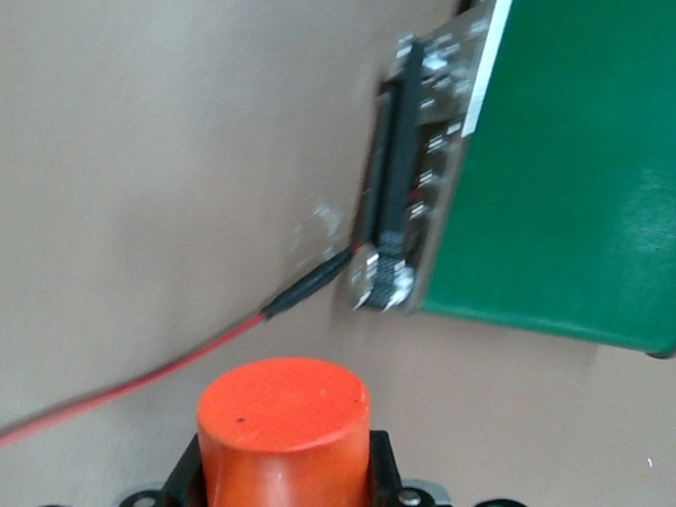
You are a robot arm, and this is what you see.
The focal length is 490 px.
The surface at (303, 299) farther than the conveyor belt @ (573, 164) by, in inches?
2.0in
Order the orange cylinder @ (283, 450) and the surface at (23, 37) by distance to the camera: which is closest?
The orange cylinder @ (283, 450)
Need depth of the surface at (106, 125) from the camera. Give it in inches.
9.2in
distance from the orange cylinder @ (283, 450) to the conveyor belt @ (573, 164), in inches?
7.1in
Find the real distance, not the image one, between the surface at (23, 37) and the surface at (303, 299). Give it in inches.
7.1in
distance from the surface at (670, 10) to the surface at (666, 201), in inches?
3.2in
